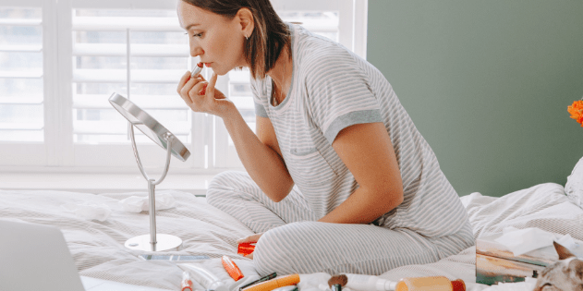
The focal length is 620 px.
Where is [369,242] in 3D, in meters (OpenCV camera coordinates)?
(0.15, 0.19, 1.19)

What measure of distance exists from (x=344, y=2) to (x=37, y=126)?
1293mm

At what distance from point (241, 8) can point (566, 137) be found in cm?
149

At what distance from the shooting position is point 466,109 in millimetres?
2270

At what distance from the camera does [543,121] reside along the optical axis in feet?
7.37

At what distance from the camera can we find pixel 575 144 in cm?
225

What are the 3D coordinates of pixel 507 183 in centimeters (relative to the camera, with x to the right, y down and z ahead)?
(82, 14, 230)

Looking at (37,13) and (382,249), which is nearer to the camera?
(382,249)

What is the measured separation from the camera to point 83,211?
1.41 m

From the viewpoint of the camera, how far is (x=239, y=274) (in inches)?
42.4

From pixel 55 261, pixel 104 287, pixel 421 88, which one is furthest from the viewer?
pixel 421 88

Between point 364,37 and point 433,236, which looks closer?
point 433,236

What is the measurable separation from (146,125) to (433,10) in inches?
53.0

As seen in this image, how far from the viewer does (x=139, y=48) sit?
2355 millimetres

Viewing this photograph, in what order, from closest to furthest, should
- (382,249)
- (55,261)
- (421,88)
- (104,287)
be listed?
(55,261) < (104,287) < (382,249) < (421,88)

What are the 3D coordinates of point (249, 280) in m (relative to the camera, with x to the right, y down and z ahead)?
(-0.07, 0.23, 1.06)

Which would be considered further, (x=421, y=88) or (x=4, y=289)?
(x=421, y=88)

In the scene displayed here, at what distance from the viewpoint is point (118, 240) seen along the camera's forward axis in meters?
1.34

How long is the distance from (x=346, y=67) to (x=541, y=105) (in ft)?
4.24

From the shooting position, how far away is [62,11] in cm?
240

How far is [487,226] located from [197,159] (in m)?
1.33

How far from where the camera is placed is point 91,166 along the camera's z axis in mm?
2481

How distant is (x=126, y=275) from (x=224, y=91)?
4.73 ft
